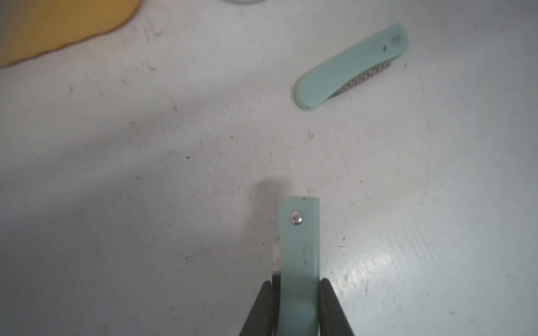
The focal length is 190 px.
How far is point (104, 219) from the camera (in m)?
0.113
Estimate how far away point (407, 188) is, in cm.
11.3
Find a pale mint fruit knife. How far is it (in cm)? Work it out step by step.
Pixel: (367, 58)
Edge pixels: (295, 99), (407, 36)
Span in the image = sqrt((407 - 295)^2 + (99 - 36)^2) = 129 px
Physical span: about 8.2 cm
Depth = focal length * physical span / span in the image = 190 * 8.2 / 129 = 12.1 cm
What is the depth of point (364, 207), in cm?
11.2
